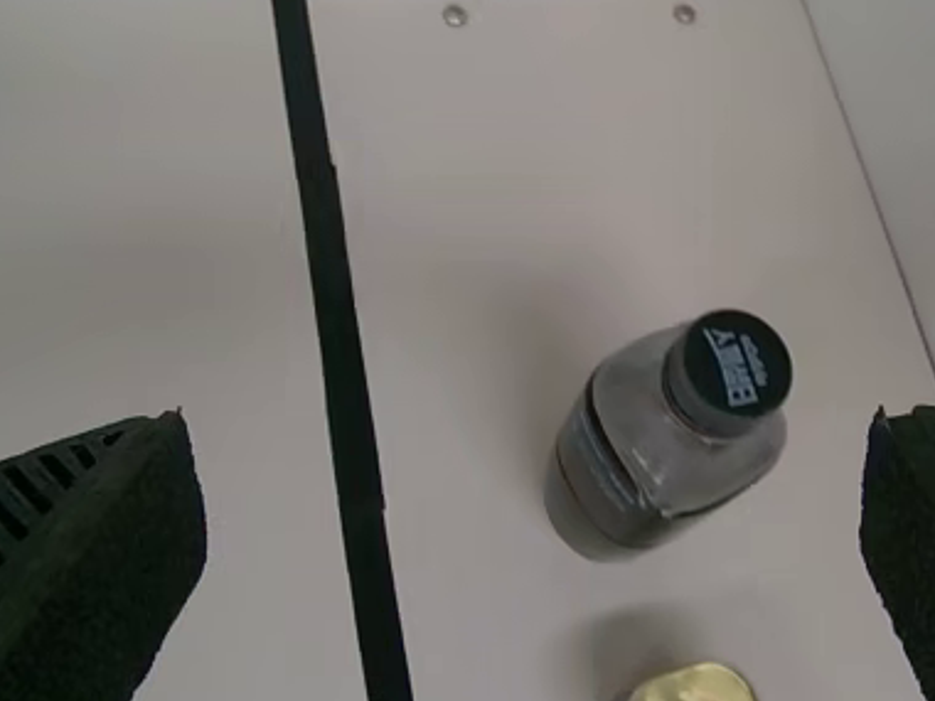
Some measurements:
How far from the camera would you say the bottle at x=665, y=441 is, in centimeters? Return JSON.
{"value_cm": 32.6}
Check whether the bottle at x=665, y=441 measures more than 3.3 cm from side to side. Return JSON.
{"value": true}
